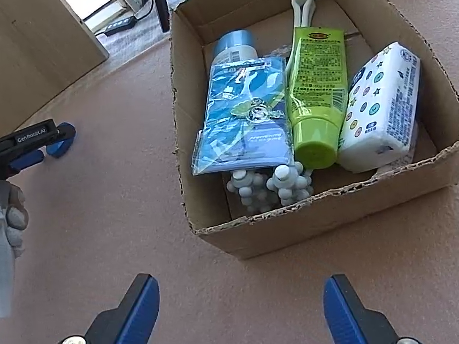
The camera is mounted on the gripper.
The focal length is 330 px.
(1) What's the green tube @ (316,91)'s width?
Solution: ~3.9 cm.
(2) From the camera's point of view, which is nearer: the blue packet @ (244,115) or the white tissue pack @ (383,107)?
Solution: The white tissue pack.
(3) What distance separates the green tube @ (316,91) from the camera?
Solution: ~21.5 cm.
